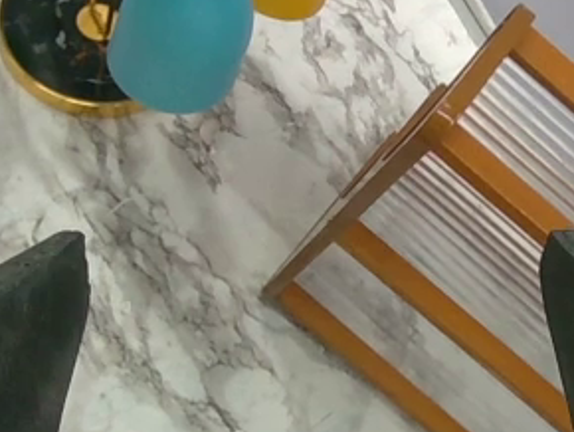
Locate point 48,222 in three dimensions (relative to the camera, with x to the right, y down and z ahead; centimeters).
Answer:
(-17.6, 0.4, 59.6)

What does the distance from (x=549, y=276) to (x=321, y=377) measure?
1.594 feet

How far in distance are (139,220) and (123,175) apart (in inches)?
1.56

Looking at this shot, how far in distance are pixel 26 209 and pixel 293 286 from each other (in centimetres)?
20.7

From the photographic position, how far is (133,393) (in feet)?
1.880

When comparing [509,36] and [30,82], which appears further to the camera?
[30,82]

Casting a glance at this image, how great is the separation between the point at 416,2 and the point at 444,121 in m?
0.466

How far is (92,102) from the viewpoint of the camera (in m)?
0.620

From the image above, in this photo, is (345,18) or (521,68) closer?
(521,68)

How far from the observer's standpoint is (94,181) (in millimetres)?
618

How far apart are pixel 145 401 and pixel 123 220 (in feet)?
0.445

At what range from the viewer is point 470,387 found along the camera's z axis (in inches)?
25.56

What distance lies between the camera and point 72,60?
0.627 meters

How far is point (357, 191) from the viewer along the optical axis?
42.9cm

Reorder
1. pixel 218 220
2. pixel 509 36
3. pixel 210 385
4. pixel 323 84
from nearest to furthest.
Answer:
pixel 509 36
pixel 210 385
pixel 218 220
pixel 323 84

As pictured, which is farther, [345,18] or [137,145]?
[345,18]

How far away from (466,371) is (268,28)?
35.2 cm

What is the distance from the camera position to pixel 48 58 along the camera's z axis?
0.622 m

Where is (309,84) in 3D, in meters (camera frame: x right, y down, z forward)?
(0.021, -0.121, 0.709)

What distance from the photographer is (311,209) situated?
665 mm

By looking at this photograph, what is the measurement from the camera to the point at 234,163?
659mm

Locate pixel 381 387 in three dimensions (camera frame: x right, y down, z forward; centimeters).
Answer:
(7.3, 13.1, 60.8)

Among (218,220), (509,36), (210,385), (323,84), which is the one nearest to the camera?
(509,36)
